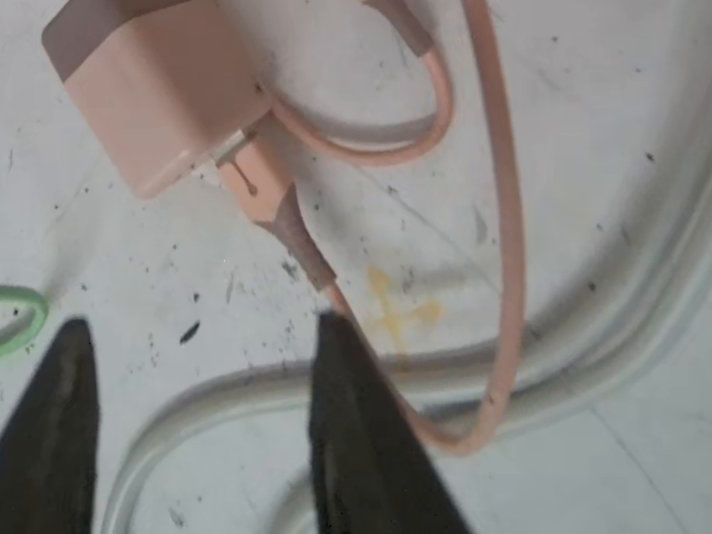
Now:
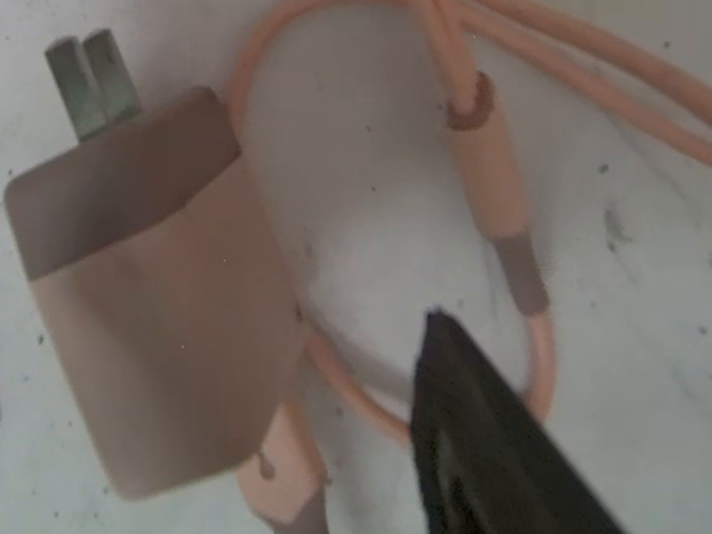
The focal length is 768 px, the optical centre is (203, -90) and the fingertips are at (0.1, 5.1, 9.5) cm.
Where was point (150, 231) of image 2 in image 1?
[121, 28]
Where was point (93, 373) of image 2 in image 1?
[107, 128]
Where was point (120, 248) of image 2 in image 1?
[105, 43]
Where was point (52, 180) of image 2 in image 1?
[65, 18]
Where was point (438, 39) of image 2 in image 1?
out of view
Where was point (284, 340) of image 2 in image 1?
[243, 98]
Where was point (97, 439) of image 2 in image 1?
[119, 169]
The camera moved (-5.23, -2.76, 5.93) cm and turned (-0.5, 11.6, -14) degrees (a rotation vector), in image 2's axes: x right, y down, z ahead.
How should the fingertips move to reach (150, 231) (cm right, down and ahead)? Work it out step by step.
In image 1: (121, 28)
Lens distortion: small
With the camera's turn undone = (121, 28) rotated by (0.5, -11.6, 14) degrees = (-67, -17)
Disparity in y = -17 - 231 = -248 px
Pixels from centre = -17 - (-90) = 73 px
Depth = (focal length * move down - pixels from centre * move ahead) / disparity = (768 * (-2.76) - 73 * 5.93) / (-248) = (-2119.68 - 432.89) / (-248) = -2552.57 / (-248) = 10.3 cm
Right of the camera: about -0.7 cm
Down from the camera: about 4.0 cm
Offset = (right, down, depth) - fingertips = (-0.7, 4.0, 10.3) - (0.1, 5.1, 9.5) = (-0.8, -1.1, 0.8) cm
Between the fingers? maybe
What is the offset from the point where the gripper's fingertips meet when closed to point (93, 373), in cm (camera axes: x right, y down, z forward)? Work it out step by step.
In image 1: (107, 128)
Lens distortion: small
With the camera's turn undone = (107, 128) rotated by (0.5, -11.6, 14) degrees = (-108, 82)
Disparity in y = 82 - 373 = -291 px
Pixels from centre = 82 - (-90) = 172 px
Depth = (focal length * move down - pixels from centre * move ahead) / disparity = (768 * (-2.76) - 172 * 5.93) / (-291) = (-2119.68 - 1019.96) / (-291) = -3139.64 / (-291) = 10.8 cm
Right of the camera: about -1.6 cm
Down from the camera: about 6.0 cm
Offset = (right, down, depth) - fingertips = (-1.6, 6.0, 10.8) - (0.1, 5.1, 9.5) = (-1.7, 0.9, 1.3) cm
Between the fingers? maybe
